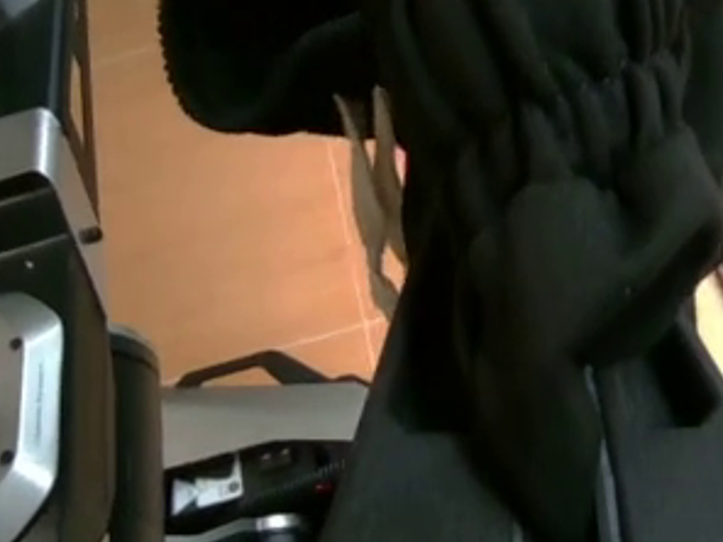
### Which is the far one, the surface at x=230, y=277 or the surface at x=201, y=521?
the surface at x=230, y=277

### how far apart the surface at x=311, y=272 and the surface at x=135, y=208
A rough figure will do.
41cm

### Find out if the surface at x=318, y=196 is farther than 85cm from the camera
yes

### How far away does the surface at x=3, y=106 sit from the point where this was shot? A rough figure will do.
52cm

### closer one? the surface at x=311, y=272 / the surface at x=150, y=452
the surface at x=150, y=452

